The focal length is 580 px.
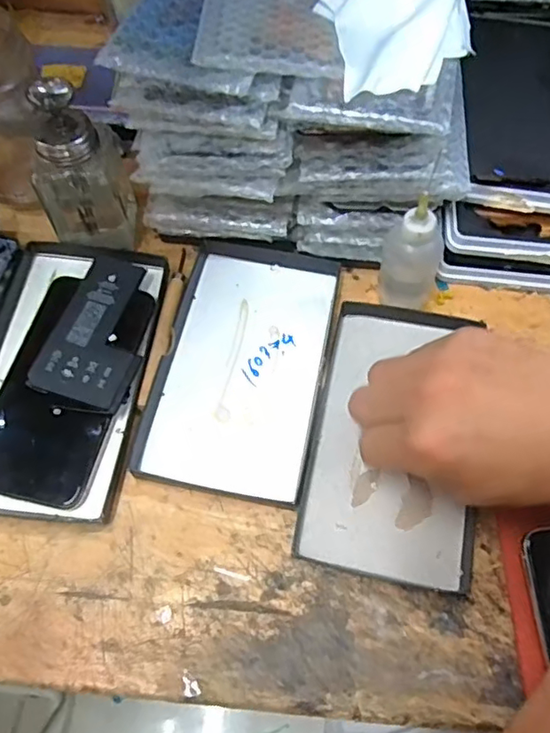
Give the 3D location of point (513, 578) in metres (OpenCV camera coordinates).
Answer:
(0.133, 0.118, 0.322)

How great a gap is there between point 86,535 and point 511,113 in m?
0.42

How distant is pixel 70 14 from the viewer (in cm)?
54.8

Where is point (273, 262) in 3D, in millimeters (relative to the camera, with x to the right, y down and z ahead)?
(-1, -77, 423)

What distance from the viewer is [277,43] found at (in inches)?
12.53

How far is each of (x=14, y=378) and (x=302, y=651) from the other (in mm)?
240

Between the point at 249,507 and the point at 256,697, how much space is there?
0.10 meters

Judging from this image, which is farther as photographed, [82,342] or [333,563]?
[82,342]

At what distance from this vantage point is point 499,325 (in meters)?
0.40

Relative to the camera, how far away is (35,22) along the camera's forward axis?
21.41 inches

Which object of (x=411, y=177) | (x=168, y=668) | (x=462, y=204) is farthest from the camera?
(x=462, y=204)

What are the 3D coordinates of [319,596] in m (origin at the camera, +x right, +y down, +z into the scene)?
(0.025, 0.128, 0.321)

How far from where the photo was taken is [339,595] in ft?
1.05

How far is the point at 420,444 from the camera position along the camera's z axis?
26.9cm

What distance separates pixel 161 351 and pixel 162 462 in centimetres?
7.6

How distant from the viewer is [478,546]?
0.34m

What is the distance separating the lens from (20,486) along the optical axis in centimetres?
34.3

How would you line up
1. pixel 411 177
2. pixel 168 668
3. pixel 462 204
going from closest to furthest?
pixel 168 668 < pixel 411 177 < pixel 462 204

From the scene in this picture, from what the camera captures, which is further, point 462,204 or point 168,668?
point 462,204

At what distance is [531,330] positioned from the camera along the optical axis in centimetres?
39.9

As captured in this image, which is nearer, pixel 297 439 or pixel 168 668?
pixel 168 668

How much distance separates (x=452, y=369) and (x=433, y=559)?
0.386 ft
